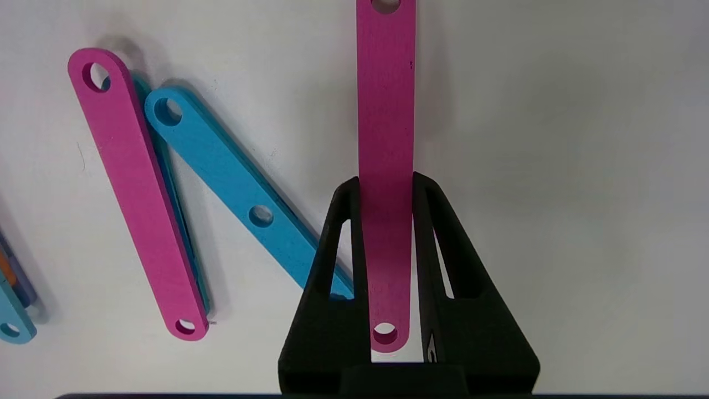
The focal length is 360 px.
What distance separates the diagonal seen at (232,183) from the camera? Approximately 13.8 cm.
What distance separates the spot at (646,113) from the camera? Approximately 12.2 cm.
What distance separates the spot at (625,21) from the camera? Approximately 11.1 cm.
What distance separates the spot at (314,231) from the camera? Approximately 15.2 cm.
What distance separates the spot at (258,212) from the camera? Approximately 14.7 cm.
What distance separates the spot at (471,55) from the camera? Approximately 11.9 cm.
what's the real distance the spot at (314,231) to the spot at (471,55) Approximately 8.9 cm.
